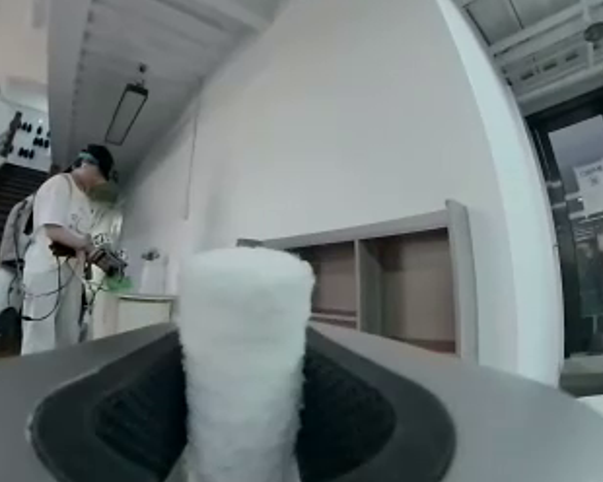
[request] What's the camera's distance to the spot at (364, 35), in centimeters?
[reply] 99.2 cm.
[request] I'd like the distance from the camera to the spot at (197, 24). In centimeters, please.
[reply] 165.1 cm.
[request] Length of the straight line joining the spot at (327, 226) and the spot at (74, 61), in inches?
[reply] 95.7 in.
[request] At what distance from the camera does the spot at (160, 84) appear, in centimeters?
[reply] 226.0 cm.
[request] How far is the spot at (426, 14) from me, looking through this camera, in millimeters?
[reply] 793 mm.
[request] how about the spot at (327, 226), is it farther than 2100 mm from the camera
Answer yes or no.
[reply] No.
